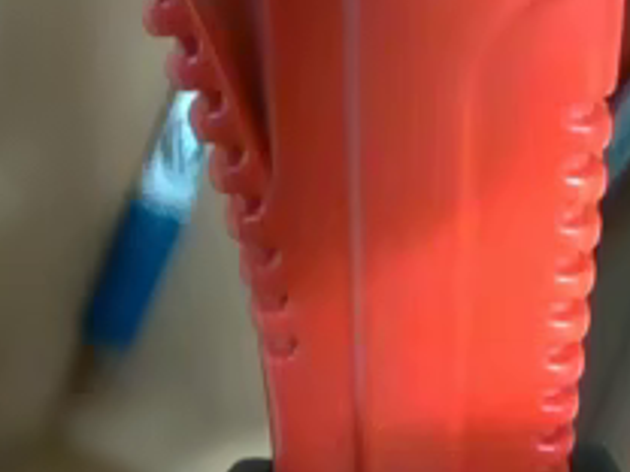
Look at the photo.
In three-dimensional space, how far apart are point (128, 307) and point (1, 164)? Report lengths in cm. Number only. 6
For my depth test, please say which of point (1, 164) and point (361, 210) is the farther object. point (1, 164)
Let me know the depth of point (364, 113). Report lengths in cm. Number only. 6
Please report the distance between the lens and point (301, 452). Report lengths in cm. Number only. 7
